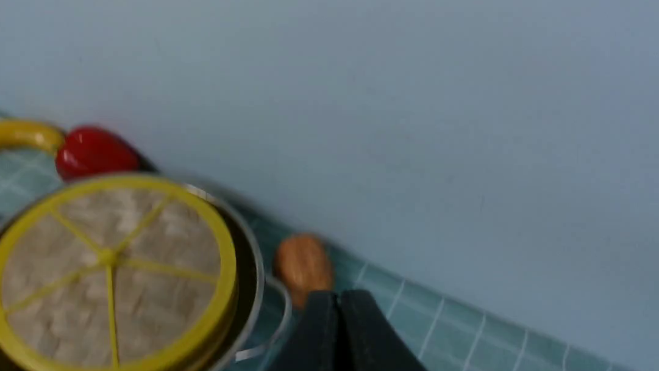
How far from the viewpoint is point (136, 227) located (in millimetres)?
517

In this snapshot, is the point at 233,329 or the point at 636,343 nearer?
the point at 233,329

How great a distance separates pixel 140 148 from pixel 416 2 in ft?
1.383

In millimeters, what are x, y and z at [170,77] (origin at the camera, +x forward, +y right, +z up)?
(551, -159, 108)

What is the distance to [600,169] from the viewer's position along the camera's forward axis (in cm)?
43.0

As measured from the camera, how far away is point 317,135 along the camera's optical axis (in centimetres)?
53.2

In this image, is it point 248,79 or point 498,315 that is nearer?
point 248,79

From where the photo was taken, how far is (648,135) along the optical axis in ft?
1.281

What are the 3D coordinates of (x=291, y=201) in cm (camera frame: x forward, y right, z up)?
(63.7, -4.4, -1.9)

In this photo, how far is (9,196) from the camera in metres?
0.647

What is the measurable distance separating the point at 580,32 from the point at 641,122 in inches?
3.24

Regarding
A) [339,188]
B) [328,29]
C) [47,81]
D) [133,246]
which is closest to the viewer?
[328,29]

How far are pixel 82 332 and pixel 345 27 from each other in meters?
0.333

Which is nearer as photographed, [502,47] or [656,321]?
[502,47]

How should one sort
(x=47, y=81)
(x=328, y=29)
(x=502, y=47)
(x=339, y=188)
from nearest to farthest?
(x=502, y=47) < (x=328, y=29) < (x=339, y=188) < (x=47, y=81)

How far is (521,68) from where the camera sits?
0.391 meters

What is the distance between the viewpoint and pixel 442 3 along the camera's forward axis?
378mm

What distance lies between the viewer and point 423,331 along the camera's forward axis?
0.604 m

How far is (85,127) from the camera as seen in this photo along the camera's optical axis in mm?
653

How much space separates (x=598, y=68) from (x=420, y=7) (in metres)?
0.124

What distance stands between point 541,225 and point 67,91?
21.11 inches

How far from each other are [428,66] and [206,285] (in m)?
0.275

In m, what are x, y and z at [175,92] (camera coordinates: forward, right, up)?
(0.567, -0.158, 0.096)
